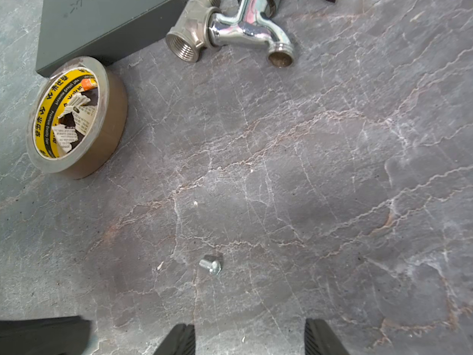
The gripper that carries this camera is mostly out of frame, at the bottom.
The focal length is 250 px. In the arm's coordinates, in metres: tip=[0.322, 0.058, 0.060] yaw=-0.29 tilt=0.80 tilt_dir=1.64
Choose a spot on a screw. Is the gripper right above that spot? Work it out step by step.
Screw: pixel (213, 266)
Going straight down, the gripper lands at: (282, 319)
Error right in the picture ≈ -0.042 m
Error up in the picture ≈ 0.027 m
Picture right, in the arm's axes = (cos(yaw), sin(yaw)) = (cos(-0.29), sin(-0.29)) = (0.958, -0.286)
Picture up, in the arm's axes = (-sin(yaw), cos(yaw)) = (0.286, 0.958)
Move = error right × picture right + error up × picture up = -0.042 × (0.958, -0.286) + 0.027 × (0.286, 0.958) = (-0.033, 0.038) m
Target = tip + move = (0.322, 0.058) + (-0.033, 0.038) = (0.289, 0.096) m
Distance to move = √((-0.033)² + 0.038²) = 0.050 m
Lined up (within 0.02 m)? 0.050 ≥ 0.02, so no
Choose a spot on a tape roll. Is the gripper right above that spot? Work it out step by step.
Tape roll: pixel (74, 163)
Going straight down, the gripper lands at: (282, 319)
Error right in the picture ≈ -0.164 m
Error up in the picture ≈ 0.101 m
Picture right, in the arm's axes = (cos(yaw), sin(yaw)) = (cos(-0.29), sin(-0.29)) = (0.958, -0.286)
Picture up, in the arm's axes = (-sin(yaw), cos(yaw)) = (0.286, 0.958)
Move = error right × picture right + error up × picture up = -0.164 × (0.958, -0.286) + 0.101 × (0.286, 0.958) = (-0.128, 0.144) m
Target = tip + move = (0.322, 0.058) + (-0.128, 0.144) = (0.194, 0.202) m
Distance to move = √((-0.128)² + 0.144²) = 0.193 m
Lined up (within 0.02 m)? 0.193 ≥ 0.02, so no
